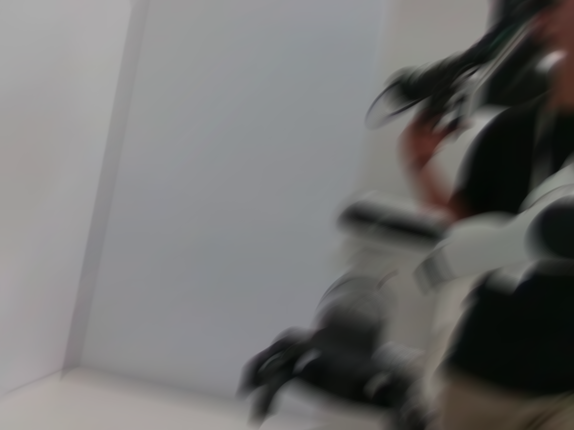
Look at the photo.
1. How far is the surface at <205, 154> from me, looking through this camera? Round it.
Roughly 81 centimeters from the viewpoint.
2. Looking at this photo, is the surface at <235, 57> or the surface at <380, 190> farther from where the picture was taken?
The surface at <380, 190>, by depth.
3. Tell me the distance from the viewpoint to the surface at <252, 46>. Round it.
81 centimeters or so.
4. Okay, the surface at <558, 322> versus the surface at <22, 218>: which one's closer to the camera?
The closer one is the surface at <22, 218>.
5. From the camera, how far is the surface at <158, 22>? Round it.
Around 82 centimeters.
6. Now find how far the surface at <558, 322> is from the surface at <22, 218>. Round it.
Looks like 78 centimeters.
